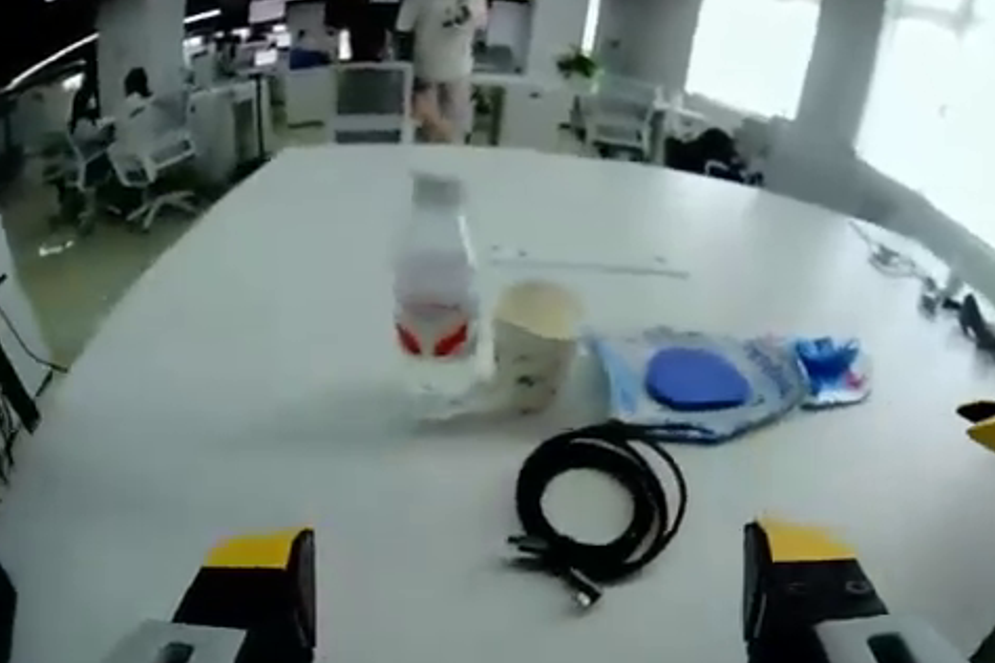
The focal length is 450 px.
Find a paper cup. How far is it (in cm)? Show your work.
Position in the image: (536, 330)
Edge pixels: (537, 282), (537, 410)
Span in pixels = 410 - 282 = 128 px
Real span ≈ 9.6 cm
Distance from the camera = focal length · real span / span in pixels = 450 · 9.6 / 128 = 33.8 cm
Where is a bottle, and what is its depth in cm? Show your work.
Position in the image: (437, 309)
Edge pixels: (395, 288), (475, 288)
Span in pixels = 475 - 395 = 80 px
Real span ≈ 4.8 cm
Distance from the camera = focal length · real span / span in pixels = 450 · 4.8 / 80 = 27.0 cm
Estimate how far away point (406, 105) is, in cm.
202.0
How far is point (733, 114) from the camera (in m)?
3.100
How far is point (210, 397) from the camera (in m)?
0.306
